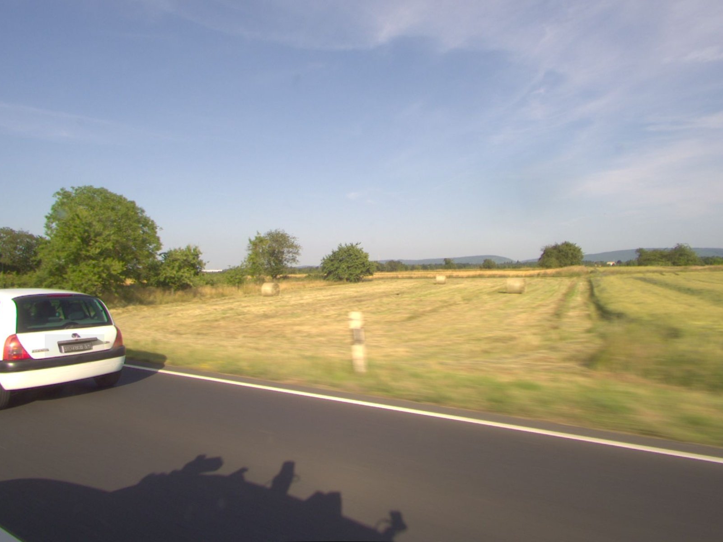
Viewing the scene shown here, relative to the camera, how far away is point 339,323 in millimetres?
19496

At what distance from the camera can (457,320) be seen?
19.7 m

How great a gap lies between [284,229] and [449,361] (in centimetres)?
6486

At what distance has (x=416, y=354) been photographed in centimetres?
1169

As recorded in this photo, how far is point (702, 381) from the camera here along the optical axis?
24.7 feet

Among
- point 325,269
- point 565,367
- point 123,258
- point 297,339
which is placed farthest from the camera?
point 325,269

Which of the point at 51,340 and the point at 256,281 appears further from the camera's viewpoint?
the point at 256,281

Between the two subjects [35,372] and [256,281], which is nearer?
[35,372]

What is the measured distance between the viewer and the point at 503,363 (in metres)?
9.81

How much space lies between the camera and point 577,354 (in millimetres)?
10558

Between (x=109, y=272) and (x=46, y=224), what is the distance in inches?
388

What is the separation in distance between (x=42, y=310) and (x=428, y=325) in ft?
48.6

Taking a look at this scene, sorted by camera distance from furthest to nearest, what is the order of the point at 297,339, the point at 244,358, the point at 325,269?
the point at 325,269, the point at 297,339, the point at 244,358

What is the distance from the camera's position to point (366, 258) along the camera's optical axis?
78064 mm

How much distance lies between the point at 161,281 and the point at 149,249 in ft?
34.2

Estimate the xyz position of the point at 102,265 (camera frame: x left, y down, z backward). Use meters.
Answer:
(17.05, -0.35, -28.25)

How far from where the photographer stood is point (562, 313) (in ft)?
72.8

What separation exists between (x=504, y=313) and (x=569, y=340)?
34.3 ft

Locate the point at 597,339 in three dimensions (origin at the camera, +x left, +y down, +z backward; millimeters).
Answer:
(-6463, 1817, -12585)

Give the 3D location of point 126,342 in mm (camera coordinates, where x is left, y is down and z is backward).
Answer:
(2932, 852, -5361)

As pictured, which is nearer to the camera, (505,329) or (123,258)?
(505,329)

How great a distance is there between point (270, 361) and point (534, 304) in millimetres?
23532

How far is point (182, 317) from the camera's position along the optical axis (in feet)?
77.9
